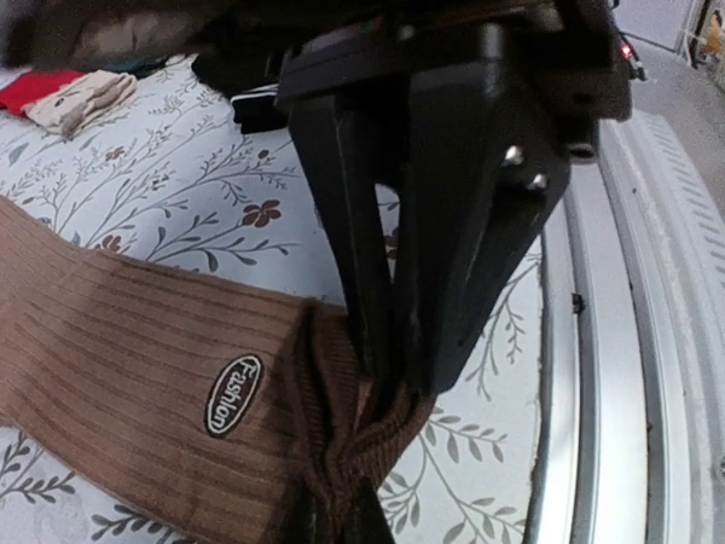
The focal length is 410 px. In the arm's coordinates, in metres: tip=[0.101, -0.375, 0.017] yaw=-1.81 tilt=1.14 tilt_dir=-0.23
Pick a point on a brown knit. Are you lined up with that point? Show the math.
Brown knit: pixel (105, 353)
Going straight down, the gripper lands at: (336, 501)
Offset right in the image ≈ -0.080 m
Offset up in the image ≈ 0.042 m
Image right, in the arm's axes = (cos(yaw), sin(yaw)) = (cos(-1.81), sin(-1.81)) = (-0.237, -0.972)
Image up, in the arm's axes = (-sin(yaw), cos(yaw)) = (0.972, -0.237)
Move = offset right × image right + offset up × image up = -0.080 × (-0.237, -0.972) + 0.042 × (0.972, -0.237) = (0.060, 0.068) m
Target = tip + move = (0.101, -0.375) + (0.060, 0.068) = (0.161, -0.307) m
Distance to move = √(0.060² + 0.068²) = 0.091 m
Lined up (within 0.02 m)? 0.091 ≥ 0.02, so no
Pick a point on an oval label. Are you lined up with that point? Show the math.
Oval label: pixel (232, 393)
Going straight down, the gripper lands at: (336, 501)
Offset right in the image ≈ -0.031 m
Offset up in the image ≈ 0.030 m
Image right, in the arm's axes = (cos(yaw), sin(yaw)) = (cos(-1.81), sin(-1.81)) = (-0.237, -0.972)
Image up, in the arm's axes = (-sin(yaw), cos(yaw)) = (0.972, -0.237)
Move = offset right × image right + offset up × image up = -0.031 × (-0.237, -0.972) + 0.030 × (0.972, -0.237) = (0.037, 0.023) m
Target = tip + move = (0.101, -0.375) + (0.037, 0.023) = (0.138, -0.352) m
Distance to move = √(0.037² + 0.023²) = 0.044 m
Lined up (within 0.02 m)? 0.044 ≥ 0.02, so no
